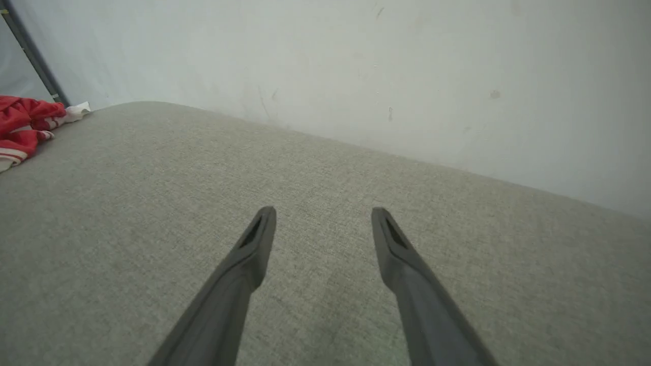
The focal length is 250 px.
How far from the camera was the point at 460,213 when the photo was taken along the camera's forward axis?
18.1 centimetres

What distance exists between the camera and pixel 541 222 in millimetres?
174

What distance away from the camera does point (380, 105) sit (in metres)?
0.37

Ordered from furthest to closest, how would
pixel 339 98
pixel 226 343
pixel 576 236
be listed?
pixel 339 98 → pixel 576 236 → pixel 226 343

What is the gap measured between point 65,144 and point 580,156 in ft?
2.00

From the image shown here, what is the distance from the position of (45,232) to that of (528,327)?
0.30 meters

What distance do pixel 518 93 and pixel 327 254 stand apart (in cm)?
28.5

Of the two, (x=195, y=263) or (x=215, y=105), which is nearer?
(x=195, y=263)

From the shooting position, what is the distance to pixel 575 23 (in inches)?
8.57

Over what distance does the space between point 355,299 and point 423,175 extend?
144mm

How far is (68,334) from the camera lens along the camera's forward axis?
0.11 meters

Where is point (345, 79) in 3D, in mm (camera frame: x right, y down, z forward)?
(32, -154, 376)

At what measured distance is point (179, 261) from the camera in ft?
0.48

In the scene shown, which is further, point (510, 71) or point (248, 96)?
point (248, 96)

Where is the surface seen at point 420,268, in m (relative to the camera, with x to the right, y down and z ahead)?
(0.029, 0.026, 0.076)

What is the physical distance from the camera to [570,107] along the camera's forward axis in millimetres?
253

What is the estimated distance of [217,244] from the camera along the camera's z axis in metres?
0.16

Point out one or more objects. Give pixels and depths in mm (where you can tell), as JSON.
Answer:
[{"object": "pale wall", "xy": [407, 76], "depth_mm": 327}, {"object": "garment", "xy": [26, 124]}]
